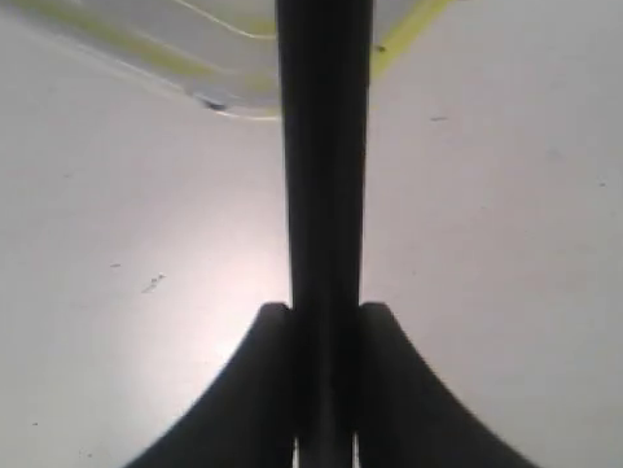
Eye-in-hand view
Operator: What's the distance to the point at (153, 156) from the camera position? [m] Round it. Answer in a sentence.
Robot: The distance from the camera to the point at (153, 156) is 0.18m.
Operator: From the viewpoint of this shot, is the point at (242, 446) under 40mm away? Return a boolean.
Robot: False
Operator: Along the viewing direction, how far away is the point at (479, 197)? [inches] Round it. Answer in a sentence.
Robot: The camera sees the point at (479, 197) at a depth of 8in.
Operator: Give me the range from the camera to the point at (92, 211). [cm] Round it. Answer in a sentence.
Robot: From the viewpoint of this photo, the point at (92, 211) is 20cm away.
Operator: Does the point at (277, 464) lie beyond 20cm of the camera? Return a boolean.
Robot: False
